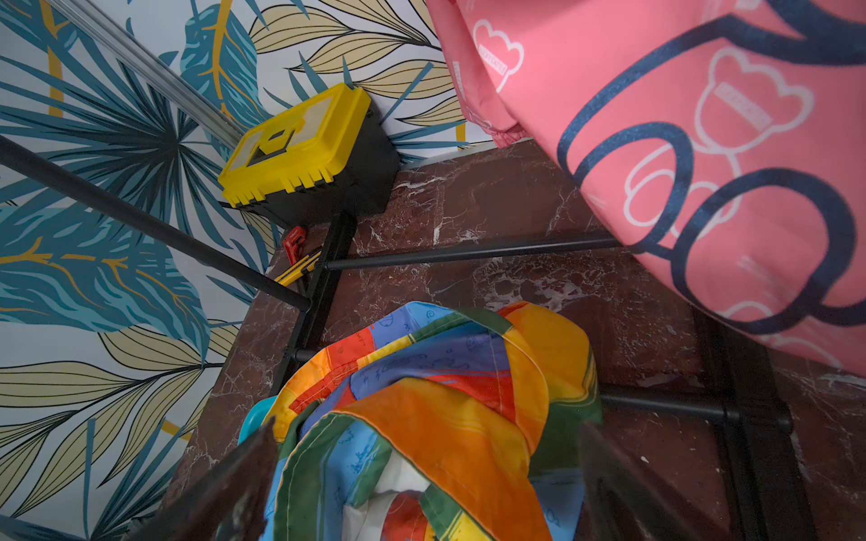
How far left or right of the fingertips is the rainbow jacket at pixel (449,402)?
right by 1.2 centimeters
Is the gripper going to be short of the rainbow jacket at pixel (449,402) even after moving 3.5 centimeters in the direction it points? (Y/N)
Y
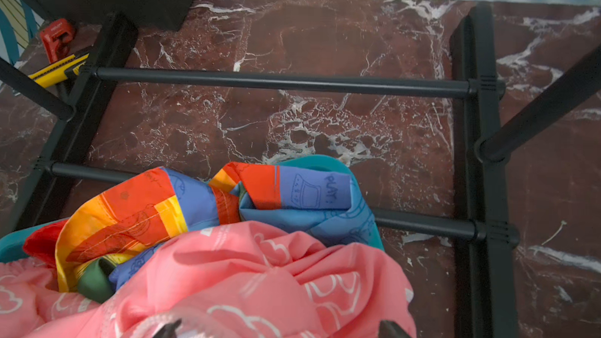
How far left or right of the fingertips is the pink jacket at pixel (234,256)?
left by 2.5 centimeters
Is the gripper going to be short of the pink jacket at pixel (234,256) even after moving 7 centimeters in the direction it points? (Y/N)
N
